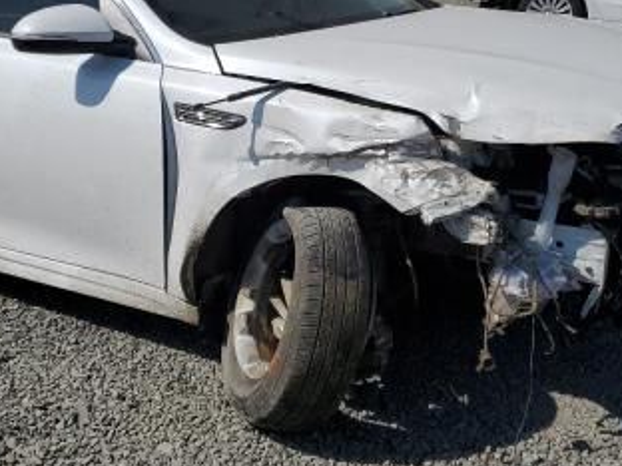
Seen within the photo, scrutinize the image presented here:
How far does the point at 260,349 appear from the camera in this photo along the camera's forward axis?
3.46m

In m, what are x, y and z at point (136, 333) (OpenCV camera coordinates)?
(-0.67, 0.39, 4.05)

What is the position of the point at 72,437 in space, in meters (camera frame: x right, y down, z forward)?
(-0.75, 0.64, 3.33)

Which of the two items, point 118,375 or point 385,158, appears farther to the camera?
point 118,375

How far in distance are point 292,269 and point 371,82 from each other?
25.6 inches

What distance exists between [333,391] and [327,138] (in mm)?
746

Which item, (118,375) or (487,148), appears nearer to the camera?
(487,148)

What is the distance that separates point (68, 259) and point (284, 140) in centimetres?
103

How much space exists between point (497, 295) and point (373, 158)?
0.52 m

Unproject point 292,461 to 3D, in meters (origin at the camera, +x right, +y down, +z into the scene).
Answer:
(-0.06, 0.69, 3.27)

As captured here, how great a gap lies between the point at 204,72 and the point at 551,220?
1172mm

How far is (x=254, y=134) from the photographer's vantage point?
3.25 m

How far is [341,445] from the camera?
3.36 metres

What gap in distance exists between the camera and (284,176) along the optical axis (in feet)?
10.5

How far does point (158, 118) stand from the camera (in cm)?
342

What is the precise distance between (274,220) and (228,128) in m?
0.33

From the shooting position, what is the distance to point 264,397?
3.25m

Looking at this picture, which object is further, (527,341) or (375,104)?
(527,341)

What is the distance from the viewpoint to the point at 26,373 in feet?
12.2

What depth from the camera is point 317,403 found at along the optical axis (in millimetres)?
3180

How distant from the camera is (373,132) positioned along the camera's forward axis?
10.1ft
